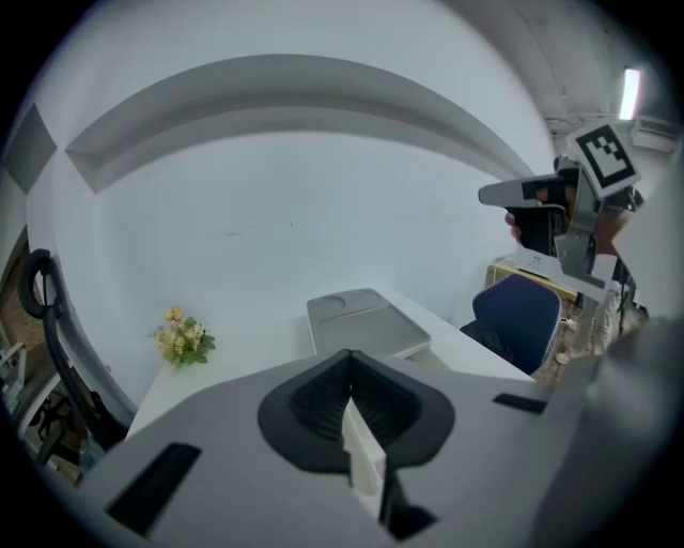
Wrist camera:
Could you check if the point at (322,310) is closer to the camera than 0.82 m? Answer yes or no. yes
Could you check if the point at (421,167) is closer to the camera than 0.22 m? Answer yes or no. no
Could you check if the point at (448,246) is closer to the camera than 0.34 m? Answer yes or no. no
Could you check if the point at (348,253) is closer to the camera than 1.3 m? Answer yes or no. yes
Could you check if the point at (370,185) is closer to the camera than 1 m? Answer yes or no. yes
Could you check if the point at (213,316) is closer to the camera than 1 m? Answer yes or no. yes
